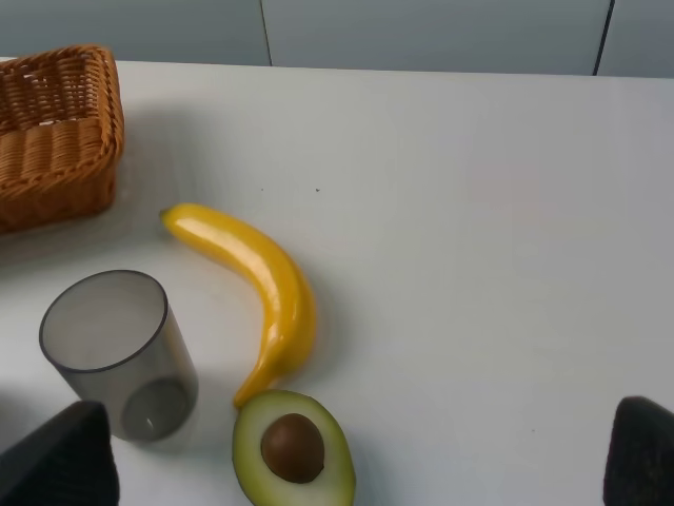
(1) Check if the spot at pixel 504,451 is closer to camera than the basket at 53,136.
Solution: yes
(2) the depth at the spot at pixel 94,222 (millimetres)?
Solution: Around 521 millimetres.
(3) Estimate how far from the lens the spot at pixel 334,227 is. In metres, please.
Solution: Its depth is about 0.501 metres.
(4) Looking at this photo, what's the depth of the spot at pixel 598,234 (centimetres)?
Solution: Somewhere near 48.2 centimetres.
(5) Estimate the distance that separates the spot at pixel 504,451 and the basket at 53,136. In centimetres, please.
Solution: Close to 46.1 centimetres.
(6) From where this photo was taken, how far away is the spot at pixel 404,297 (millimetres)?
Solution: Approximately 454 millimetres.
